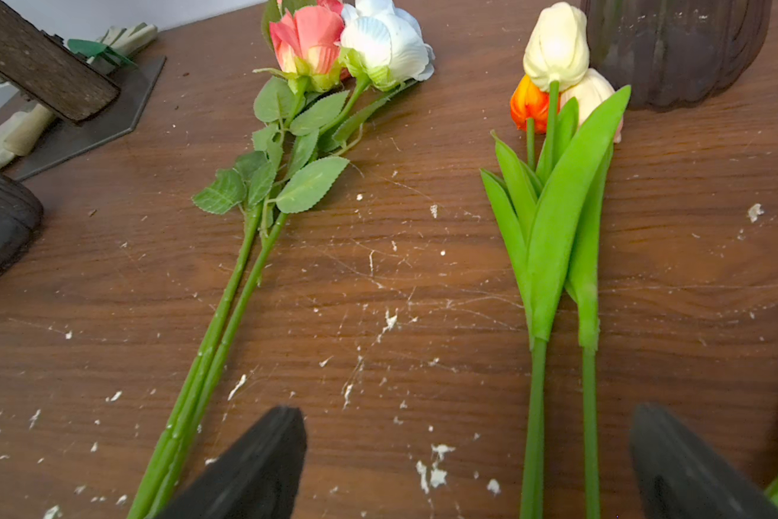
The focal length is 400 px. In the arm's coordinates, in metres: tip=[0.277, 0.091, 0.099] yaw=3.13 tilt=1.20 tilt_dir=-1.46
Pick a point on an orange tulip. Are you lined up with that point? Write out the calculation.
Orange tulip: at (528, 101)
Spot straight below the gripper: (522, 486)
Gap right in the picture: about 0.027 m
Gap up in the picture: about 0.184 m
Picture right, in the arm's axes = (cos(yaw), sin(yaw)) = (cos(3.13), sin(3.13)) = (-1.000, 0.012)
Picture up, in the arm's axes = (-sin(yaw), cos(yaw)) = (-0.012, -1.000)
Move = gap right * picture right + gap up * picture up = 0.027 * (-1.000, 0.012) + 0.184 * (-0.012, -1.000) = (-0.029, -0.184) m
Goal = tip + move = (0.277, 0.091) + (-0.029, -0.184) = (0.248, -0.093) m
Length of the move = sqrt((-0.029)^2 + (-0.184)^2) = 0.186 m
Lined up (within 0.02 m)? 0.186 >= 0.02, so no
